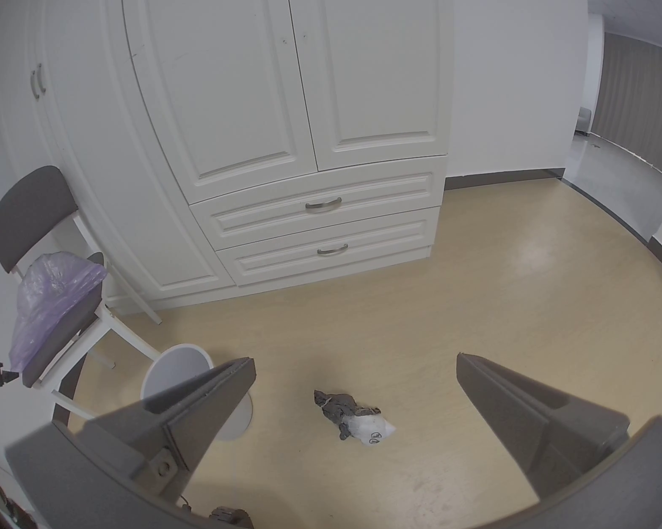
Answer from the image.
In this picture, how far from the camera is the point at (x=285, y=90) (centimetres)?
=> 41.9
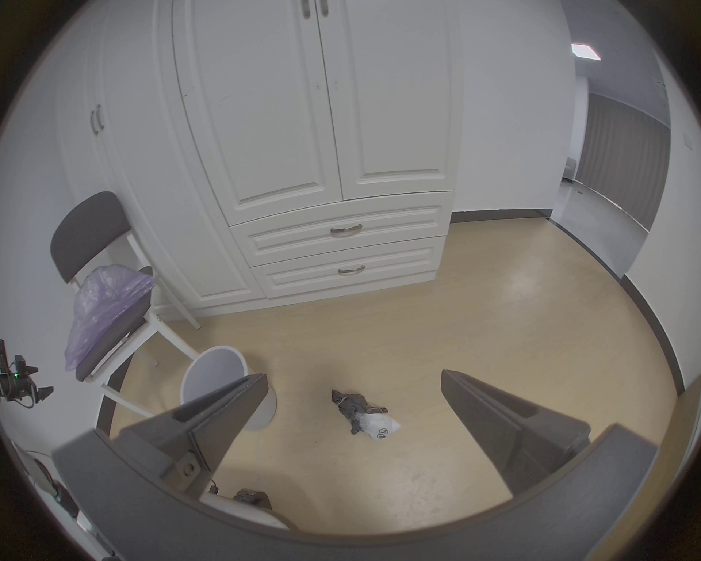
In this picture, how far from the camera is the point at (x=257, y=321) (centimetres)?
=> 82.8
